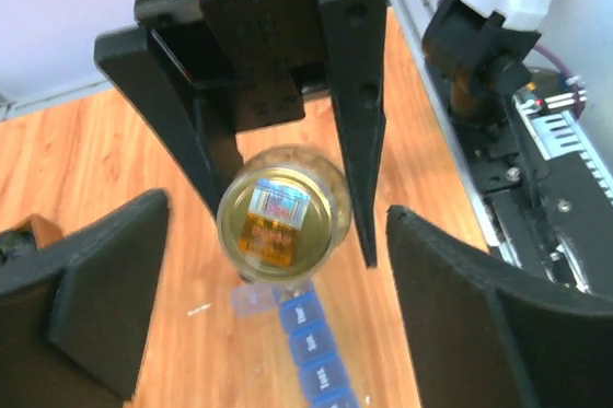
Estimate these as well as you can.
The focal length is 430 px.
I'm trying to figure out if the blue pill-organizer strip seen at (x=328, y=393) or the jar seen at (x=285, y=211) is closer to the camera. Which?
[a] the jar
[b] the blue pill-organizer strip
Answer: [a]
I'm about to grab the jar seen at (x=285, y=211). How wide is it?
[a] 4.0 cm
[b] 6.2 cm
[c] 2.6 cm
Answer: [a]
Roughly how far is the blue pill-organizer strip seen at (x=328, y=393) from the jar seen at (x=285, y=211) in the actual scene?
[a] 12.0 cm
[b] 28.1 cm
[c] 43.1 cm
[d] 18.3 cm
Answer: [b]
